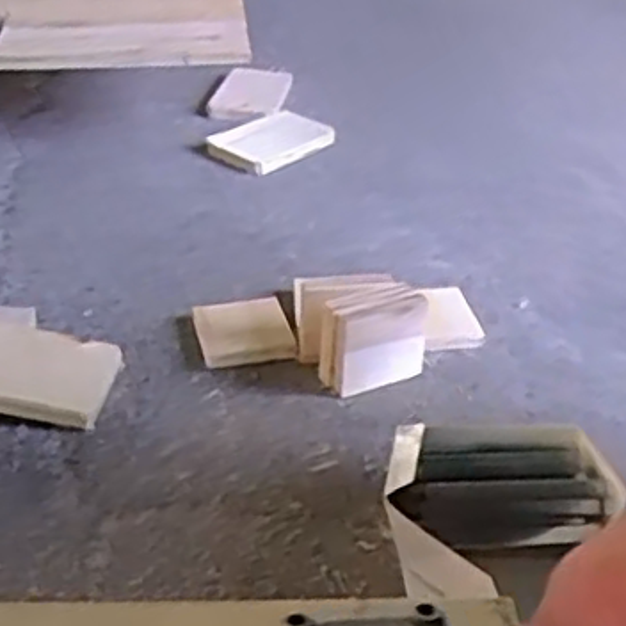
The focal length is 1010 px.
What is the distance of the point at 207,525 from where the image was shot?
2.201ft

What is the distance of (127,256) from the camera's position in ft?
3.096

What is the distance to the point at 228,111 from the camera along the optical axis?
1.181 meters

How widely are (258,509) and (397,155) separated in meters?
0.558

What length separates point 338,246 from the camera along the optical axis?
97.8 cm

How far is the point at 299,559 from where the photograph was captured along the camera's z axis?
2.143 ft

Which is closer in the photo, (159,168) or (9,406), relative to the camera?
(9,406)

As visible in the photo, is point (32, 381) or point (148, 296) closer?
point (32, 381)

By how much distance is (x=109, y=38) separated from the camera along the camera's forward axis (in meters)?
1.036

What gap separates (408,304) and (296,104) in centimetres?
50.7

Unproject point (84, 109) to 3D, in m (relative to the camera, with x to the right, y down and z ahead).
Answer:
(-0.271, -0.242, 1.198)

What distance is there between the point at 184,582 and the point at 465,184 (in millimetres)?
599

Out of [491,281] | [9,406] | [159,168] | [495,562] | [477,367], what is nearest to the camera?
[495,562]

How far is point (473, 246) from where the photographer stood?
989mm

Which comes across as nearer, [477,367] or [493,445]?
[493,445]

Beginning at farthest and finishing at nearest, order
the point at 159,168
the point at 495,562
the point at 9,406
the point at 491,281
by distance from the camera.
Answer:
the point at 159,168, the point at 491,281, the point at 9,406, the point at 495,562

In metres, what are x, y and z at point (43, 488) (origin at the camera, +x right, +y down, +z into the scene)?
(-0.183, 0.118, 0.699)

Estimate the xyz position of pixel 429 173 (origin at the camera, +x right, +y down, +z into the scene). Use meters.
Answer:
(0.128, -0.154, 1.108)

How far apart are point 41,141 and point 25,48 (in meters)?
0.132

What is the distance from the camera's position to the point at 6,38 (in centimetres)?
102.0

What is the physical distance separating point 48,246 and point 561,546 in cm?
54.7

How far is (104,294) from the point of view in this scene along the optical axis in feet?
2.917
